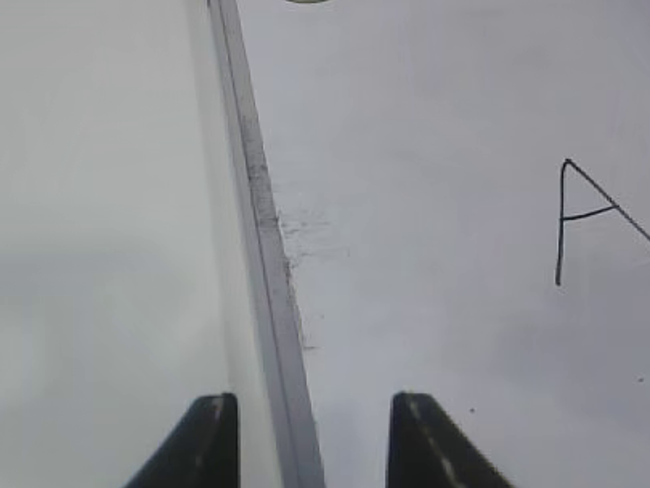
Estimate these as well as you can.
Work out how far the surface at (471,235) is from the camera's viewpoint. (Unit: centimeters)
40.1 centimeters
Nearer to camera: the surface at (644,53), or the surface at (514,406)?
the surface at (514,406)
What's the camera-distance offset of the surface at (339,66) beyond the surface at (511,442)? (Unit: centimeters)
15.4 centimeters
Distance of the surface at (390,222) from the lens? (Unit: centimeters)
40.7 centimeters
